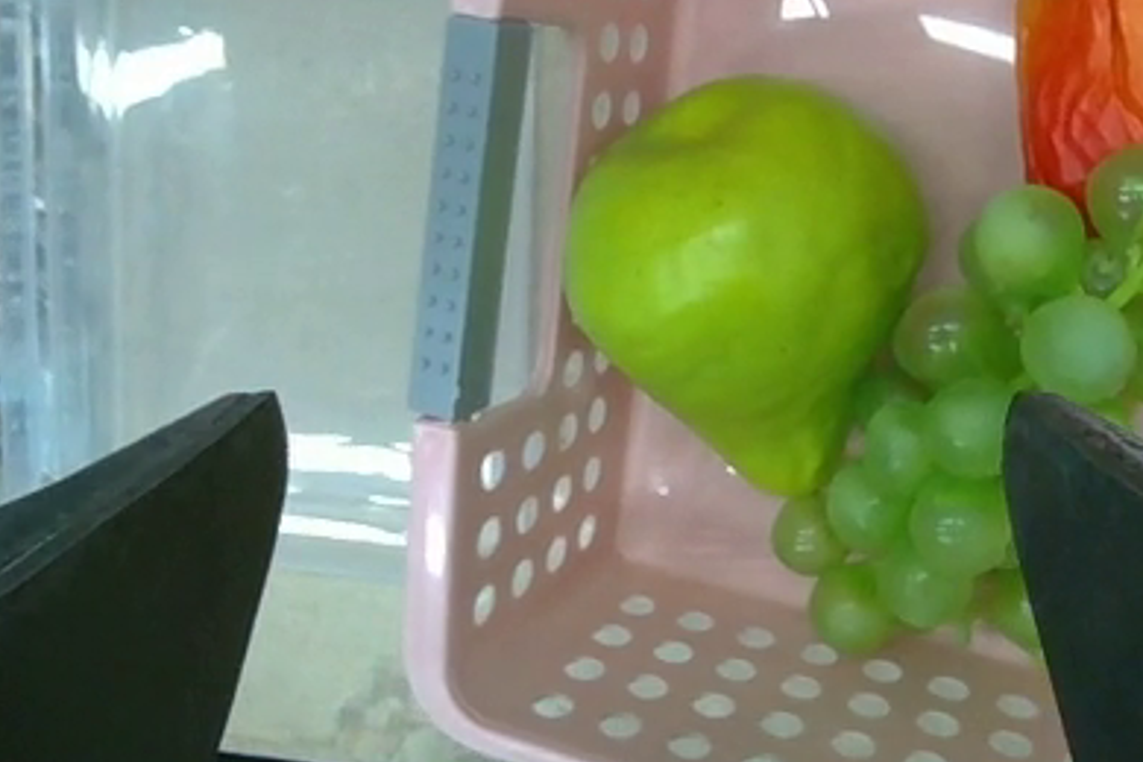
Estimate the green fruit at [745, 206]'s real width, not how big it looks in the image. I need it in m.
0.068 m
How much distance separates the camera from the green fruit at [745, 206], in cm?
23.9 cm
